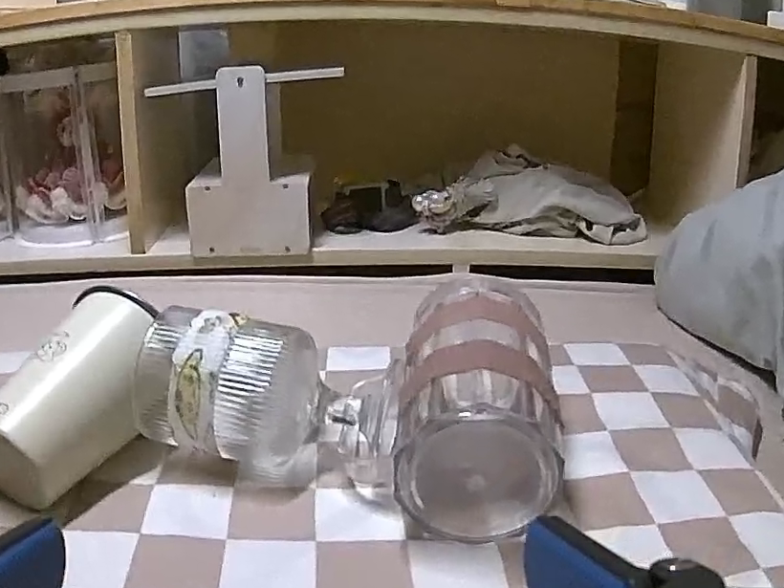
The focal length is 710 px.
1. Which way should the camera turn, left or right, for the cream tumbler at 64,414 to leave the frame before whatever is at the centre of the current view does?
(a) left
(b) right
(b) right
2. Compared with the spot now at the image centre, does the cream tumbler at 64,414 slip out of the picture later or earlier when the camera turns left?
(a) earlier
(b) later
(b) later
